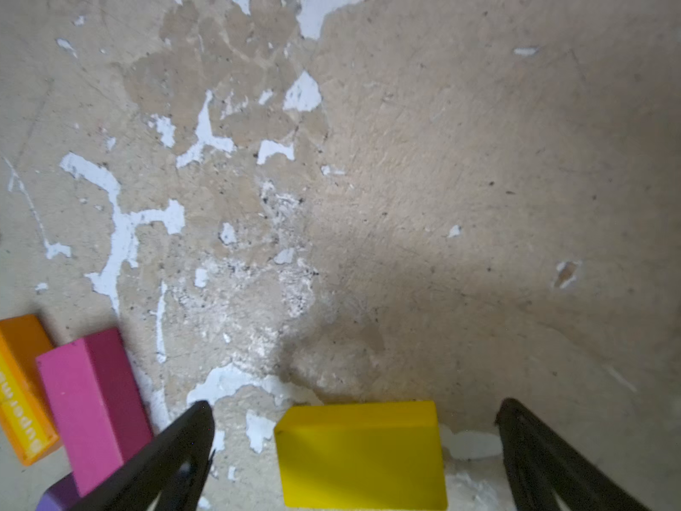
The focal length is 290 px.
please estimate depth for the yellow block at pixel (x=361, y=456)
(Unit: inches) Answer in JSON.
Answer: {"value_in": 3.9}
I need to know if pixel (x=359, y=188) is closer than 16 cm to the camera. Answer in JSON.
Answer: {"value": true}
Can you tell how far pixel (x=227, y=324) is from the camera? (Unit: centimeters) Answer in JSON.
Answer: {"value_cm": 12.5}
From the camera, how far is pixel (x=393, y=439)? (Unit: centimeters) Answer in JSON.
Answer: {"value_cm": 9.5}
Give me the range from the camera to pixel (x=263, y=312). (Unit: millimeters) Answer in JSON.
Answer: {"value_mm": 120}
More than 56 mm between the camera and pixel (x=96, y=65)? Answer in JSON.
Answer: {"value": true}
